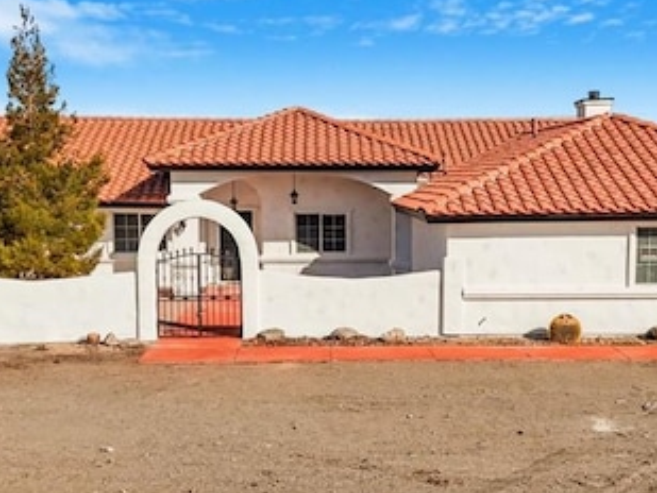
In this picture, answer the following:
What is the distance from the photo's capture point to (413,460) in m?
9.97

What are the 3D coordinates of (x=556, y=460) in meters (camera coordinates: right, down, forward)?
(2.59, 2.43, 9.87)

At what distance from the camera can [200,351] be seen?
16.5m

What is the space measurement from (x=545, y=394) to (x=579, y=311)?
4921mm

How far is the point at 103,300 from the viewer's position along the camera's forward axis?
57.8 ft

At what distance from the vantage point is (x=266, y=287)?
17.6 metres

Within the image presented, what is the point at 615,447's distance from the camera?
33.9 feet

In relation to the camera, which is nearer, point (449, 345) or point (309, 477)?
point (309, 477)

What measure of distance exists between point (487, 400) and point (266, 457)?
4085mm

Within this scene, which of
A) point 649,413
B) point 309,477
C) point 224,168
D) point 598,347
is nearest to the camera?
point 309,477

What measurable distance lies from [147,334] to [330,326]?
143 inches

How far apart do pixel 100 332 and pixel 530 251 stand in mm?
8708

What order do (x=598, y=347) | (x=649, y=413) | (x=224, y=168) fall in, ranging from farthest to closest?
(x=224, y=168), (x=598, y=347), (x=649, y=413)

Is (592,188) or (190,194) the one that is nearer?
(592,188)

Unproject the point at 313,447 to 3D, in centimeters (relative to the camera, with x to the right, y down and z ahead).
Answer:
(-18, 241, 1050)

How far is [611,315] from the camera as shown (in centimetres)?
1763

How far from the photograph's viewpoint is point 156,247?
56.8 ft

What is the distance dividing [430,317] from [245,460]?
27.0 feet

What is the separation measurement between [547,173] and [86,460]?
12.4m

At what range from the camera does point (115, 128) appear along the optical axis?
91.4 ft

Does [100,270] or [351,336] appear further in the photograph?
[100,270]

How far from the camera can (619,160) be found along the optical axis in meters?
19.6

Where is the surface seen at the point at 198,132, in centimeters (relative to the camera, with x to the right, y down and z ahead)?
(-407, -357, 2812)
